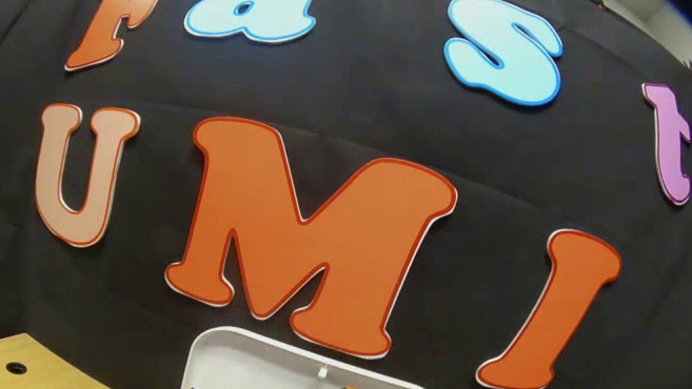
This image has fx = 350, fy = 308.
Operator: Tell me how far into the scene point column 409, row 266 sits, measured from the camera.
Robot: 38.6cm
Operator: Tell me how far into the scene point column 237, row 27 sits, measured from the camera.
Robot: 42.1cm
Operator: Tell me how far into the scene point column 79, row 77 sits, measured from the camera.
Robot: 44.0cm
